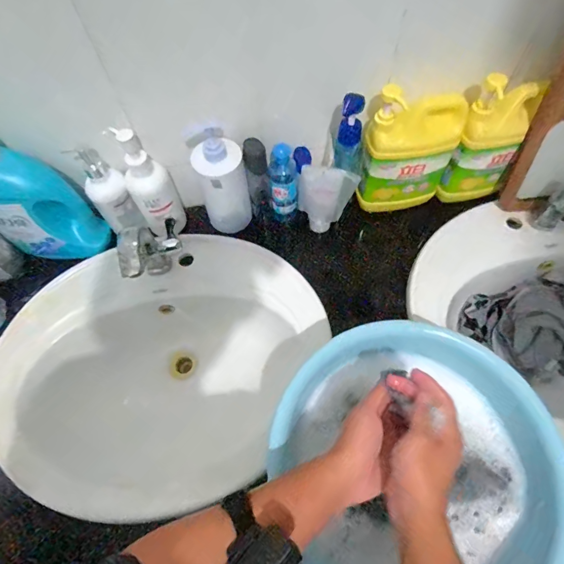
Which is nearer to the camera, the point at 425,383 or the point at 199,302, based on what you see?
the point at 425,383

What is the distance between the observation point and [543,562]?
1.299 ft

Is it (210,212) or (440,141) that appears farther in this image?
(210,212)

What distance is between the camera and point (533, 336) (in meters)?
0.643

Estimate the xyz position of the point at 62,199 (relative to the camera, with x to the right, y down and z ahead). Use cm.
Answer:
(-35.3, -13.3, 61.3)

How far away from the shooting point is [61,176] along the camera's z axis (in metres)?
0.584

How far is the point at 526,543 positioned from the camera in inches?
16.68

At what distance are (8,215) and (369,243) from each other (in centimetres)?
63.4

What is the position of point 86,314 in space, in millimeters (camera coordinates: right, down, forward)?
(-340, 56, 659)

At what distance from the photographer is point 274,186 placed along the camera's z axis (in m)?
0.662

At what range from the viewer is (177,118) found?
1.994 ft

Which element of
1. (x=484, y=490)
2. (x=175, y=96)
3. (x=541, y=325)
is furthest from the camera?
(x=541, y=325)

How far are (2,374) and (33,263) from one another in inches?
7.95

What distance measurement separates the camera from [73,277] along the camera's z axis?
2.211 feet

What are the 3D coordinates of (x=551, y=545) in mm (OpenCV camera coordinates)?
(283, 278, 399)

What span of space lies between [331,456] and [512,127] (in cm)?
55.2

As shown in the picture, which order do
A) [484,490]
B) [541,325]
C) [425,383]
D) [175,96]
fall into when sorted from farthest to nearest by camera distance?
[541,325], [175,96], [484,490], [425,383]

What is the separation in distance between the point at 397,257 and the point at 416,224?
2.94 inches

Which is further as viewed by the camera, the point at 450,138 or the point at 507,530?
the point at 450,138

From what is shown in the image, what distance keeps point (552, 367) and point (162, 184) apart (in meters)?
0.713

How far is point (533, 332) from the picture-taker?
2.111ft

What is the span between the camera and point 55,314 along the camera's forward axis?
649mm

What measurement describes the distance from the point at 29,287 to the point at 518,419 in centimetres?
81.6
